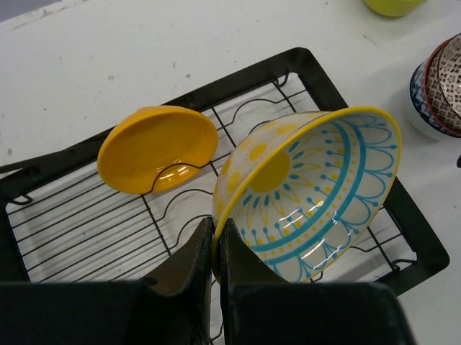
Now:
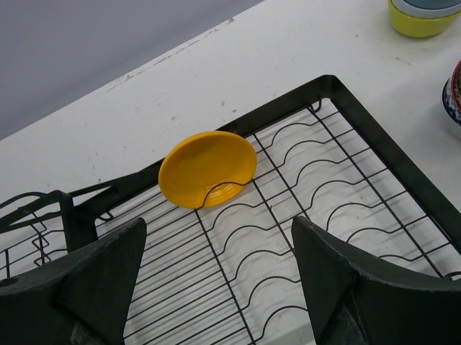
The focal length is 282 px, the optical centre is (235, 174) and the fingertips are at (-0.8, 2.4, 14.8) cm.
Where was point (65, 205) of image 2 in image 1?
out of view
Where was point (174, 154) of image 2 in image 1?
[119, 134]
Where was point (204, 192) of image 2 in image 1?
[153, 175]
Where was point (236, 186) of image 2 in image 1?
[191, 168]
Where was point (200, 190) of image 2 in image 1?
[149, 173]
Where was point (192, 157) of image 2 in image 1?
[140, 136]
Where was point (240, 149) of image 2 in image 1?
[198, 127]
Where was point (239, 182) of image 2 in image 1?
[195, 165]
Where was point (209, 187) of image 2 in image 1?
[160, 169]
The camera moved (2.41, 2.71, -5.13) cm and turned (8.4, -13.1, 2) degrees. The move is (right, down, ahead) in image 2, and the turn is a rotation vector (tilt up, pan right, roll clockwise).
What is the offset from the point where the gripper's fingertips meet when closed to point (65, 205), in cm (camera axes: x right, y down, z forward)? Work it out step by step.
Match in image 1: out of view, so can't triangulate
Estimated depth ≈ 31.3 cm
Right of the camera = (x - centre x) × depth / focal length = (65 - 235) × 31.3 / 282 = -18.9 cm
Down from the camera = (y - centre y) × depth / focal length = (205 - 174) × 31.3 / 282 = 3.4 cm
Offset = (right, down, depth) - fingertips = (-18.9, 3.4, 31.3) - (-0.8, 2.4, 14.8) = (-18.1, 1.0, 16.5) cm
Between the fingers? no
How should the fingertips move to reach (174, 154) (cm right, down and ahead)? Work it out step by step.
Match in image 1: (119, 134)
Lens distortion: small
Corrected for the turn = (119, 134) rotated by (-8.4, 13.1, -2) degrees = (189, 180)
Shift in y = 180 - 154 = 26 px
Pixels from centre = 180 - 174 = 6 px
Depth = (focal length × move down - pixels from centre × move ahead) / shift = (282 × 2.71 - 6 × (-5.13)) / 26 = (764.22 - (-30.78)) / 26 = 795 / 26 = 30.6 cm
Right of the camera = (x - centre x) × depth / focal length = (174 - 235) × 30.6 / 282 = -6.6 cm
Down from the camera = (y - centre y) × depth / focal length = (154 - 174) × 30.6 / 282 = -2.2 cm
Offset = (right, down, depth) - fingertips = (-6.6, -2.2, 30.6) - (-0.8, 2.4, 14.8) = (-5.8, -4.6, 15.8) cm
Between the fingers? no
